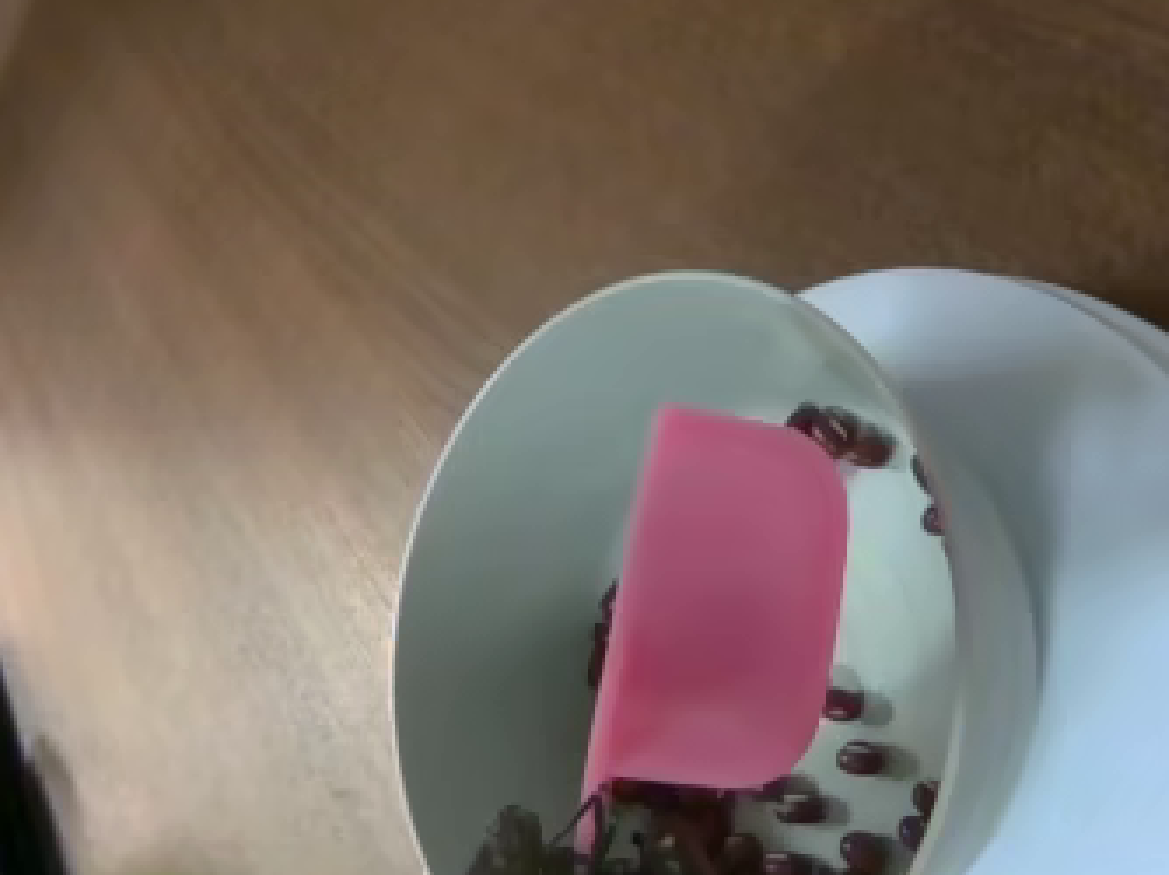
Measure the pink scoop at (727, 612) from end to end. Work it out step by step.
True size ≈ 4.8 cm
Edges: (695, 781), (763, 424)
Size in the image = sqrt((763 - 695)^2 + (781 - 424)^2) = 363 px
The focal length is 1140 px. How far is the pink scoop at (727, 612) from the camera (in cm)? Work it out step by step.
Depth = focal length * true size / size in the image = 1140 * 4.8 / 363 = 15.1 cm
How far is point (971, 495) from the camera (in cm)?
17.3
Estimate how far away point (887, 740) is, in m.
0.190
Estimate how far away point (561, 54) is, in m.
0.356
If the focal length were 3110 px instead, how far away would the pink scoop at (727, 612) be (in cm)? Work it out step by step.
Depth = focal length * true size / size in the image = 3110 * 4.8 / 363 = 41.1 cm
